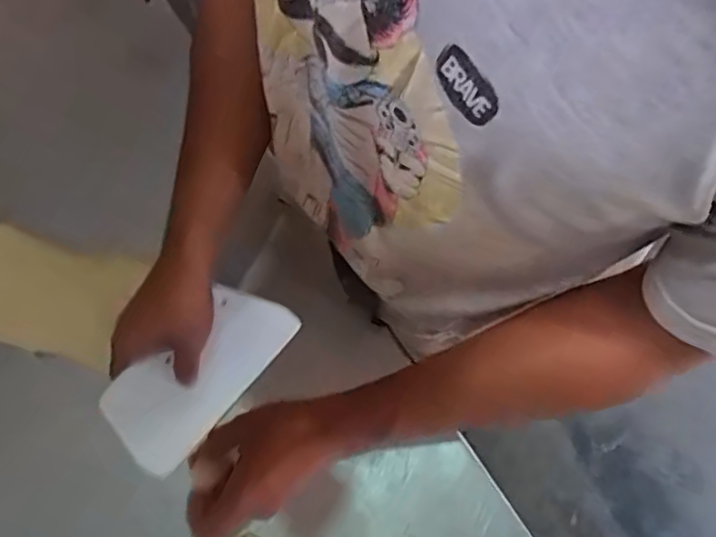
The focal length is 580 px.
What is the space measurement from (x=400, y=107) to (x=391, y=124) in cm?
1.7

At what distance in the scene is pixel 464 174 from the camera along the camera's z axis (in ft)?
0.890

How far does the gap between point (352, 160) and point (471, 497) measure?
382mm

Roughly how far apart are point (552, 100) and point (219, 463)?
1.221 ft

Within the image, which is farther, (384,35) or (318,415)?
(318,415)

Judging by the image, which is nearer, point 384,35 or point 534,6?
point 534,6

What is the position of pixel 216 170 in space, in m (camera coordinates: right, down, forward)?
(-0.107, -0.075, 0.442)

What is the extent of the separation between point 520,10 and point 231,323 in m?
0.444

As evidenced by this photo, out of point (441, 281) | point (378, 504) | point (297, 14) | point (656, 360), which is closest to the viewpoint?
point (297, 14)

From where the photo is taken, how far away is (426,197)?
0.322 meters

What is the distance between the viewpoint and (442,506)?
0.563 metres

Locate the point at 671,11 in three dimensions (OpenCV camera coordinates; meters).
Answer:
(0.089, -0.073, 0.163)

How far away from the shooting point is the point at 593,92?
19.3 cm

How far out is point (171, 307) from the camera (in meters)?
0.462

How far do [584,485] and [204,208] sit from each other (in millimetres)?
1230

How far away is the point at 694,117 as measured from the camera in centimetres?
17.8

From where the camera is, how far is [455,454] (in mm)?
576

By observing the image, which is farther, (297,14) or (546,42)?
(297,14)

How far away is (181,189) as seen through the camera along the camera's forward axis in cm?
44.8

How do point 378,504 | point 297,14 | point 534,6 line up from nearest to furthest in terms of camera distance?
point 534,6
point 297,14
point 378,504

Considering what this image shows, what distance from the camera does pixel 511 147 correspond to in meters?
0.233

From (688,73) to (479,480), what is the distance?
0.481 m

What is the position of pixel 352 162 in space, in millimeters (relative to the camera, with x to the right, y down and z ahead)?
(-3, -63, 347)
